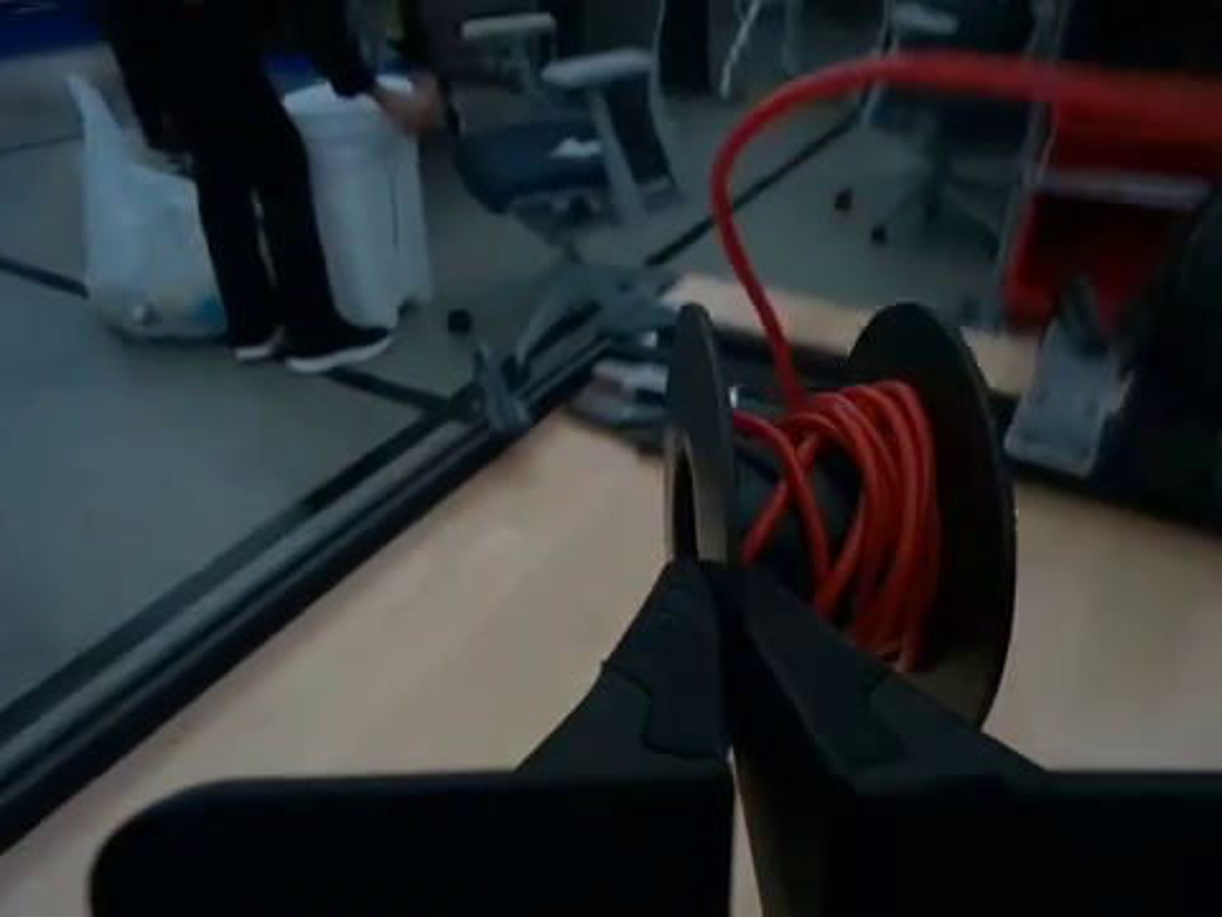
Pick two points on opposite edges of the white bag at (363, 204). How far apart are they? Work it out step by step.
True size ≈ 27.8 cm
Edges: (317, 216), (418, 190)
Apparent size = sqrt((418 - 317)^2 + (216 - 190)^2) = 104 px
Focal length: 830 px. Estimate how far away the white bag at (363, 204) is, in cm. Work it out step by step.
Distance = focal length * true size / apparent size = 830 * 27.8 / 104 = 221.9 cm
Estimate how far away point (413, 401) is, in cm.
210.2
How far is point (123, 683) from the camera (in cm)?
35.4
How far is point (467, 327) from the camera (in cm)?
241.1
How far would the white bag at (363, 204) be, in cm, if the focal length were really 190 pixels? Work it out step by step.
Distance = focal length * true size / apparent size = 190 * 27.8 / 104 = 50.8 cm
